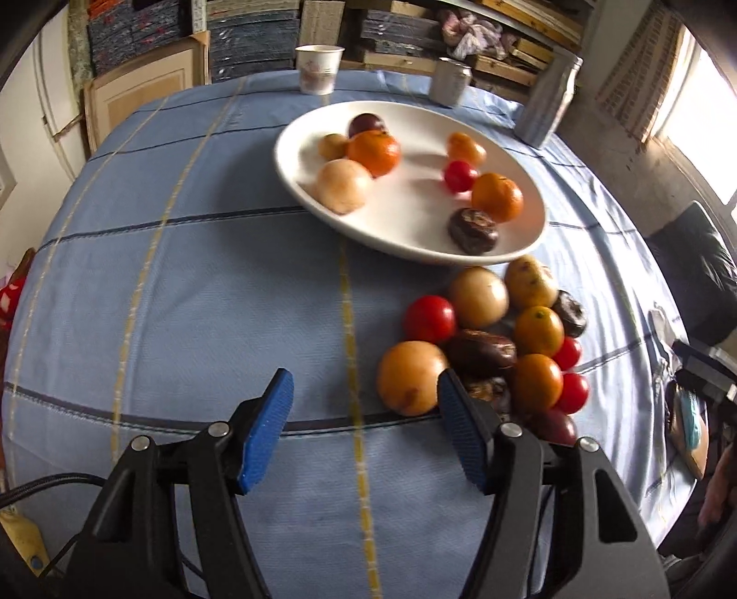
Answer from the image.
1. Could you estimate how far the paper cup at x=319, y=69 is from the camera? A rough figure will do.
32 centimetres
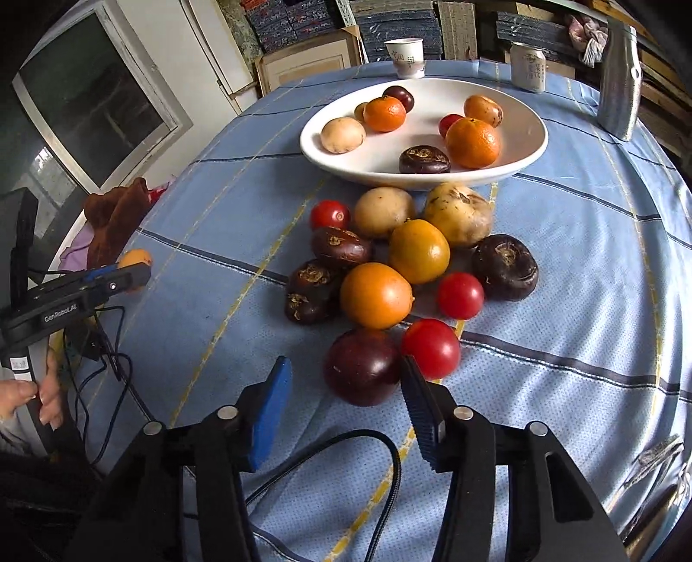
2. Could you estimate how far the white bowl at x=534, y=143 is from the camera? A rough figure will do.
16 centimetres
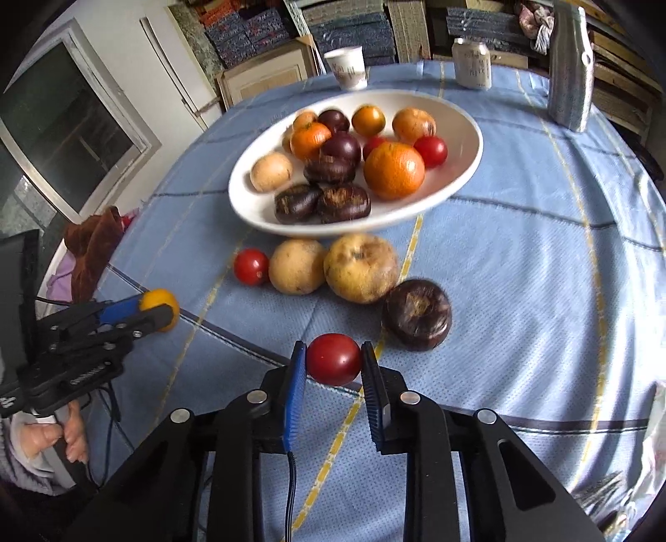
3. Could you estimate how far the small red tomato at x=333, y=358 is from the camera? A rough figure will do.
11 centimetres
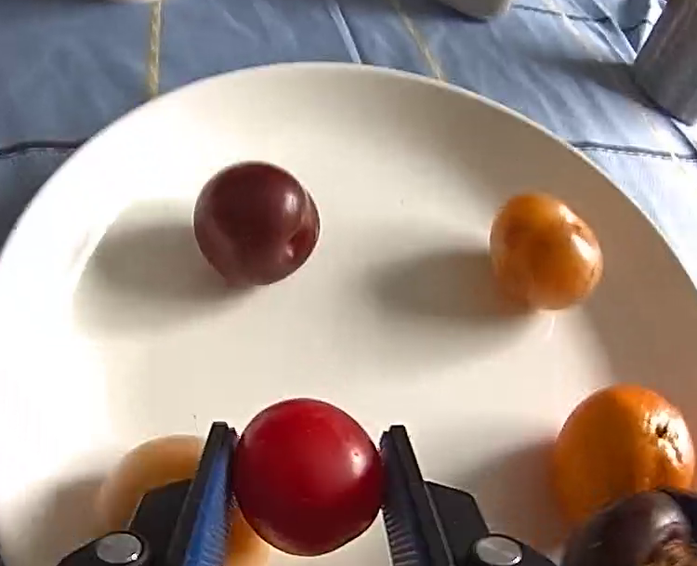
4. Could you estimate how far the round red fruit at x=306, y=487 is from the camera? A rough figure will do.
10 centimetres
